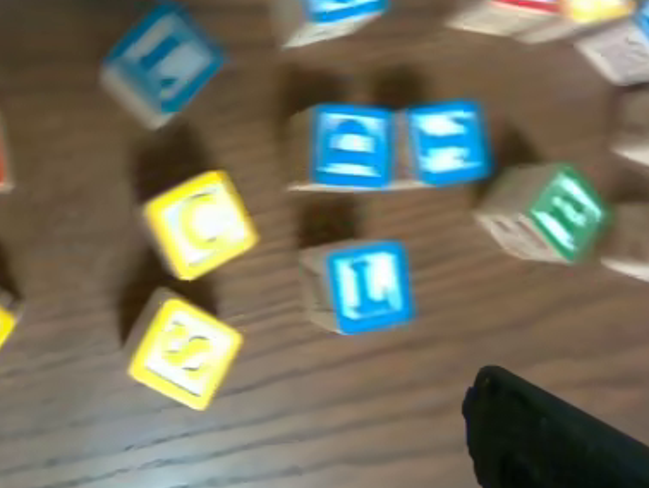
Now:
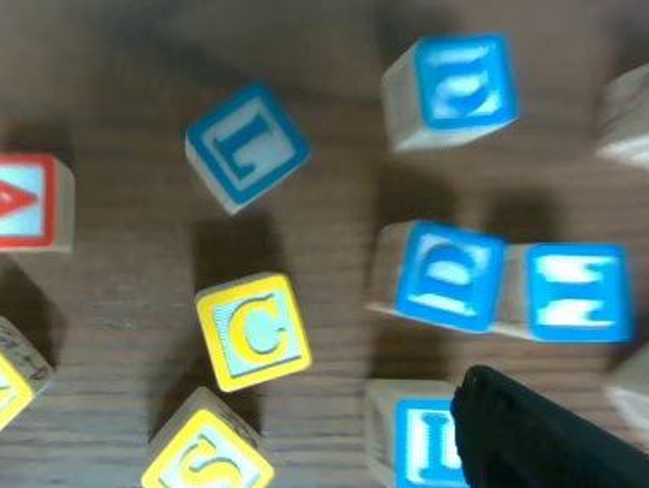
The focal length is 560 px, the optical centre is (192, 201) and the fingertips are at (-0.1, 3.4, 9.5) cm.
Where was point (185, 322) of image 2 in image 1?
[132, 235]
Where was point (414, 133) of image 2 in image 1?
[302, 29]
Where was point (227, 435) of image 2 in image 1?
[195, 316]
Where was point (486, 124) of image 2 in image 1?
[365, 12]
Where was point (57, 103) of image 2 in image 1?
out of view
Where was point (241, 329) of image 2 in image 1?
[190, 224]
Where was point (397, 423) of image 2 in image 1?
[330, 275]
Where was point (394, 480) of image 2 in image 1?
[335, 320]
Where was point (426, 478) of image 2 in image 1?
[361, 313]
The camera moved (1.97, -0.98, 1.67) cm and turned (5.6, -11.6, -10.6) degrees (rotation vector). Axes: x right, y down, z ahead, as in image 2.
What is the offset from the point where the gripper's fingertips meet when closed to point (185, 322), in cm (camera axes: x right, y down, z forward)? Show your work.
Same point in image 1: (132, 235)
Lens distortion: small
Without the rotation = (132, 235) rotated by (-5.6, 11.6, 10.6) degrees = (235, 289)
Parallax in x = 235 - 185 = 50 px
Pixels from centre = 235 - 192 = 43 px
Depth = (focal length * move right - pixels from centre * move ahead) / parallax = (560 * 1.97 - 43 * 1.67) / 50 = (1103.2 - 71.81) / 50 = 1031.39 / 50 = 20.6 cm
Right of the camera = (x - centre x) * depth / focal length = (185 - 192) * 20.6 / 560 = -0.3 cm
Down from the camera = (y - centre y) * depth / focal length = (322 - 201) * 20.6 / 560 = 4.5 cm
Offset = (right, down, depth) - fingertips = (-0.3, 4.5, 20.6) - (-0.1, 3.4, 9.5) = (-0.2, 1.1, 11.1) cm
Would the fingertips close on that exact spot? no
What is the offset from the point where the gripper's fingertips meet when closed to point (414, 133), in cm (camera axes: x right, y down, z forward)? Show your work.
Same point in image 1: (302, 29)
Lens distortion: small
Without the rotation = (302, 29) rotated by (-5.6, 11.6, 10.6) degrees = (449, 112)
Parallax in x = 449 - 414 = 35 px
Pixels from centre = 449 - 192 = 257 px
Depth = (focal length * move right - pixels from centre * move ahead) / parallax = (560 * 1.97 - 257 * 1.67) / 35 = (1103.2 - 429.19) / 35 = 674.01 / 35 = 19.3 cm
Right of the camera = (x - centre x) * depth / focal length = (414 - 192) * 19.3 / 560 = 7.7 cm
Down from the camera = (y - centre y) * depth / focal length = (133 - 201) * 19.3 / 560 = -2.3 cm
Offset = (right, down, depth) - fingertips = (7.7, -2.3, 19.3) - (-0.1, 3.4, 9.5) = (7.8, -5.7, 9.8) cm
Would the fingertips close on that exact spot? no
